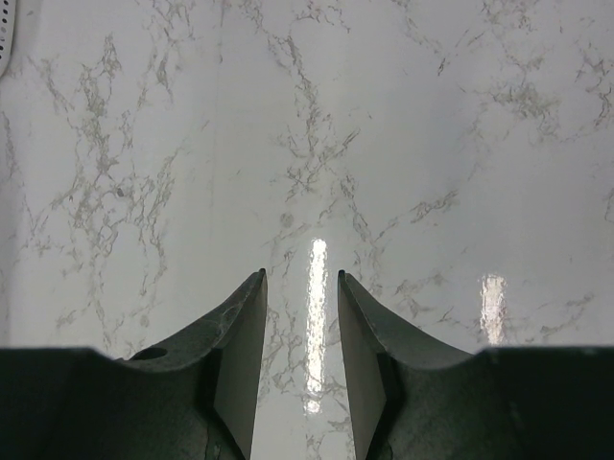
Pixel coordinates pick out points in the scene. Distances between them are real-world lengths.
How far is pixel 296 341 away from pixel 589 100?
281 millimetres

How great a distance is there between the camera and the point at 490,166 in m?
0.27

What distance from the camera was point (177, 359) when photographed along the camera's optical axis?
70mm

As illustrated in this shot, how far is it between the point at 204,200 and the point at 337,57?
17.8 centimetres

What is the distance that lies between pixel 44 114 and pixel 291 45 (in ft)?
1.10

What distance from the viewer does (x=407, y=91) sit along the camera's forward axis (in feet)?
0.96

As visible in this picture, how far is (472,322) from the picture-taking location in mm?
273

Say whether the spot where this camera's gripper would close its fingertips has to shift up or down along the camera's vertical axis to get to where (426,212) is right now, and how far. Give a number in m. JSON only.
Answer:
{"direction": "up", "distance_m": 0.035}

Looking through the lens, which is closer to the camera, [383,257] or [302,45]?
[383,257]

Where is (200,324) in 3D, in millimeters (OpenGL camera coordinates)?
(-27, -24, -95)

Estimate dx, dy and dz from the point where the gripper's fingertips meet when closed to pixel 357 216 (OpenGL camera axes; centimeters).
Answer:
(4.5, 3.3, -15.8)

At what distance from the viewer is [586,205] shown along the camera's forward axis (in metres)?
0.25

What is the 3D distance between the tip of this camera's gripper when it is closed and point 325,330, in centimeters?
18.0

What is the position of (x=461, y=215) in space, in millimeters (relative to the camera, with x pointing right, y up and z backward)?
(116, 12, -277)

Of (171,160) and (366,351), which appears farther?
(171,160)

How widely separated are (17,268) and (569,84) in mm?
608

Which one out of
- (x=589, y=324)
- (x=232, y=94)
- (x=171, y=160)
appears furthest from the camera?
(x=171, y=160)

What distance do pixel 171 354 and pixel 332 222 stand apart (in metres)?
0.25

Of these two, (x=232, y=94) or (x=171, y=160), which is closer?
(x=232, y=94)

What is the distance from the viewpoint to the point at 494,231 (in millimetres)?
269

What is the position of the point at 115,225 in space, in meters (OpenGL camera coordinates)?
(-0.208, 0.006, -0.410)

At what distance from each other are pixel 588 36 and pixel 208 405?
32.1cm

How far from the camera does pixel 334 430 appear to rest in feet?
1.02

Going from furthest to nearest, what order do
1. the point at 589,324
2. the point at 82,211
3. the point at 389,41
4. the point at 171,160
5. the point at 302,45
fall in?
1. the point at 82,211
2. the point at 171,160
3. the point at 302,45
4. the point at 389,41
5. the point at 589,324

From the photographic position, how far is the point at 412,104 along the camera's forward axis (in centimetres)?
29.2

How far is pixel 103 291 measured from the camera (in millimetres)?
415

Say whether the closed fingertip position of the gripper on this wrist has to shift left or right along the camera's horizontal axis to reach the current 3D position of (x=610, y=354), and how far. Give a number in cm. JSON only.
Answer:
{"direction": "right", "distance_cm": 3.0}
